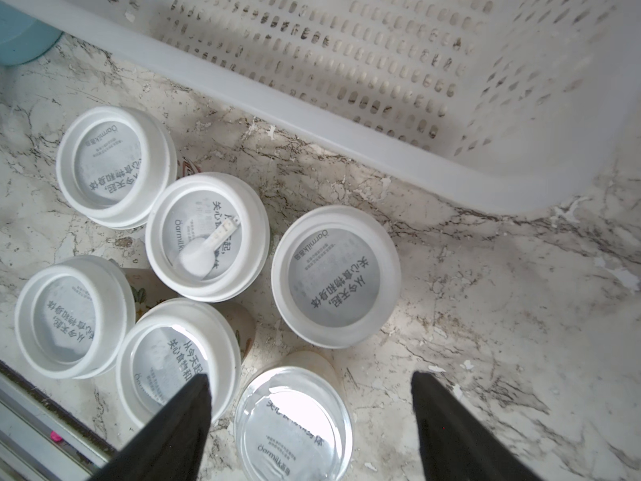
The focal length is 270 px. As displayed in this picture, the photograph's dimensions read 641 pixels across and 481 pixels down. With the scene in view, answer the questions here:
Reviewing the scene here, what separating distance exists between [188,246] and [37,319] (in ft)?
0.340

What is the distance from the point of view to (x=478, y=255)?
208 millimetres

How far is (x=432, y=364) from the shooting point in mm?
208

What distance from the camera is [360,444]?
21.0 centimetres

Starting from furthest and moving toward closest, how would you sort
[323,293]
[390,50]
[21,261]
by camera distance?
[21,261], [390,50], [323,293]

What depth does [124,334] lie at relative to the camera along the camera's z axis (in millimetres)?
152

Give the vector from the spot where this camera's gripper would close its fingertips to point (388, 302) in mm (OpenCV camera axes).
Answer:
(39, -21, 42)

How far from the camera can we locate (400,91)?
212mm

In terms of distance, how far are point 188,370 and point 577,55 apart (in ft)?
0.772

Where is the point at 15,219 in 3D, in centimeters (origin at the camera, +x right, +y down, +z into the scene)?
(-29.7, -1.9, 24.4)

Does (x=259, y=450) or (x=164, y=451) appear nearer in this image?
(x=164, y=451)

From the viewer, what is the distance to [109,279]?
0.511 feet

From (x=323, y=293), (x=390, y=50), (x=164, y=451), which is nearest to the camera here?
(x=164, y=451)

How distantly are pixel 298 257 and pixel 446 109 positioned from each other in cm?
16.0

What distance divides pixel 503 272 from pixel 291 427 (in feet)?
0.580

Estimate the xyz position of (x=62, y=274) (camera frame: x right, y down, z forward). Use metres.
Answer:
(-0.152, 0.019, 0.150)

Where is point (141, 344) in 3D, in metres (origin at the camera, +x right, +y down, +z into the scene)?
(-0.098, 0.053, 0.142)

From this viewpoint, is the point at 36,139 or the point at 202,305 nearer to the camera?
the point at 202,305

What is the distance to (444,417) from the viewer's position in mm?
80

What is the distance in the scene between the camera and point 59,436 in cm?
23.3

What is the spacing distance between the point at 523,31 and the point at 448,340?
7.72 inches

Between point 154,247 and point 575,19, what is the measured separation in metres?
0.237

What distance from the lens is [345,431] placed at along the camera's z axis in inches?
6.04

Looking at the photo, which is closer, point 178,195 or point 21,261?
point 178,195

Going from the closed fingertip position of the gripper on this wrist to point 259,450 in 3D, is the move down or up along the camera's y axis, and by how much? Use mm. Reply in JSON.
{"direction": "down", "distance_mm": 62}

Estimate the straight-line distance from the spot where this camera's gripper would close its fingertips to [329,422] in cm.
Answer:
7.2

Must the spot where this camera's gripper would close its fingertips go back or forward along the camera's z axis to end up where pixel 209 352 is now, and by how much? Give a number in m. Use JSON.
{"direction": "forward", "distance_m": 0.044}
